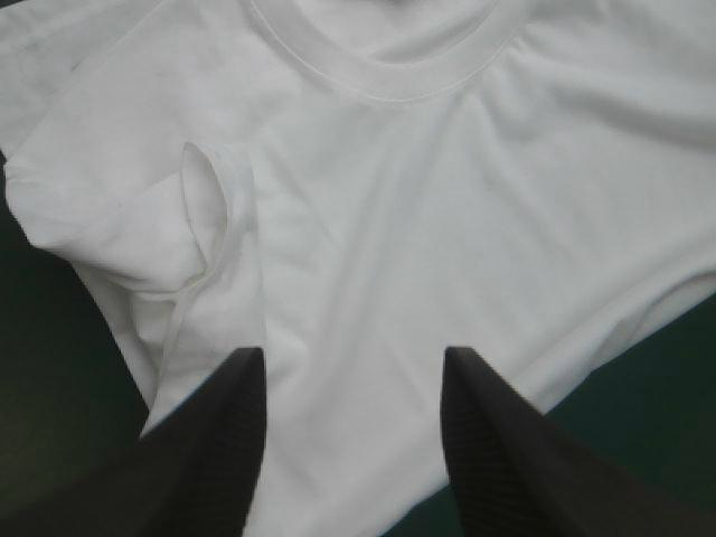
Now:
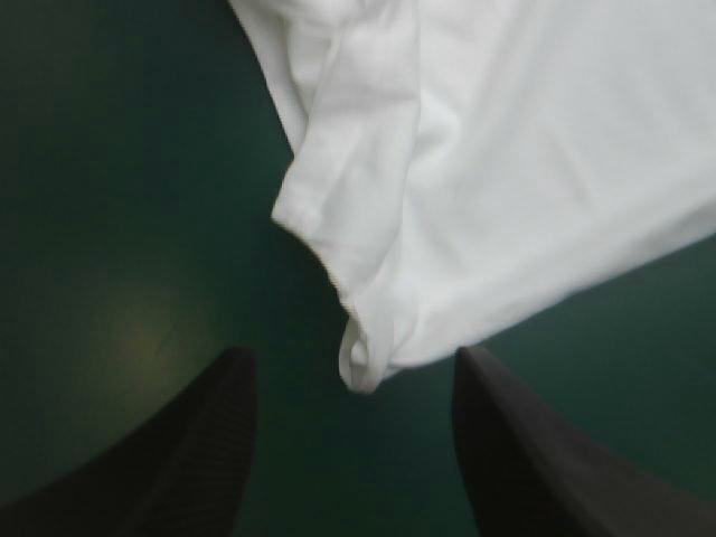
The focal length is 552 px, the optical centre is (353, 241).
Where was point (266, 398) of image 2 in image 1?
out of view
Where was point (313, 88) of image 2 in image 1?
[160, 345]
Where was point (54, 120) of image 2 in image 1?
out of view
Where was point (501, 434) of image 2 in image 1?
on the gripper
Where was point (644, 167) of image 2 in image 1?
hidden
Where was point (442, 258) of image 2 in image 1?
[300, 486]
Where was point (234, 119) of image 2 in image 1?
[79, 373]
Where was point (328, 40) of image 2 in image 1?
[171, 302]
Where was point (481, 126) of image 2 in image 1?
[326, 354]
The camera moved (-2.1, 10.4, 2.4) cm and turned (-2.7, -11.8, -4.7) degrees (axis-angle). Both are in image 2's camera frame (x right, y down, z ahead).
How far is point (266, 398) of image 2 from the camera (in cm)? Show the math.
Match in image 1: out of view, so can't triangulate
Depth by eye ≈ 27.4 cm
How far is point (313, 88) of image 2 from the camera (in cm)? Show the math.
Match in image 1: (160, 345)
Lens distortion: small
With the camera's turn undone = (160, 345) rotated by (2.7, 11.8, 4.7) degrees = (275, 303)
Disparity in y = 303 - 88 = 215 px
Pixels from centre = 303 - 241 = 62 px
Depth = (focal length · move down - pixels from centre · move ahead) / disparity = (552 · 10.4 - 62 · 2.4) / 215 = (5740.8 - 148.8) / 215 = 5592 / 215 = 26.0 cm
